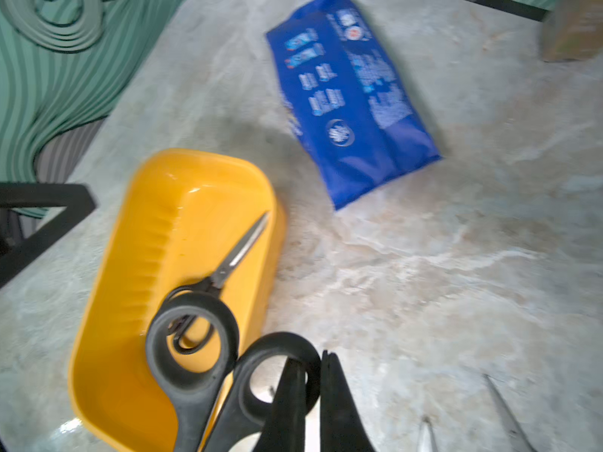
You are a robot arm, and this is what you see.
### Let me know the depth of the scissors at [192, 406]. Use a full sentence.
The depth at the scissors at [192, 406] is 0.10 metres.

### Point [485, 84] — depth? Use a full sentence.
Point [485, 84] has a depth from the camera of 0.24 metres.

### Range to point [369, 284]? Use a full sentence.
Point [369, 284] sits 0.24 metres from the camera.

### Could you check if point [441, 290] is closer to the camera than 0.1 metres? Reply YES or NO.
NO

### If you measured from the camera, would point [25, 373] or point [596, 51] be closer? Use a full sentence.
In the depth comparison of point [25, 373] and point [596, 51], the closer one is point [596, 51].

### Please give distance of the scissors at [192, 406] from point [324, 222]. Use a full sentence.
A string stretched from the scissors at [192, 406] to point [324, 222] would measure 0.19 metres.

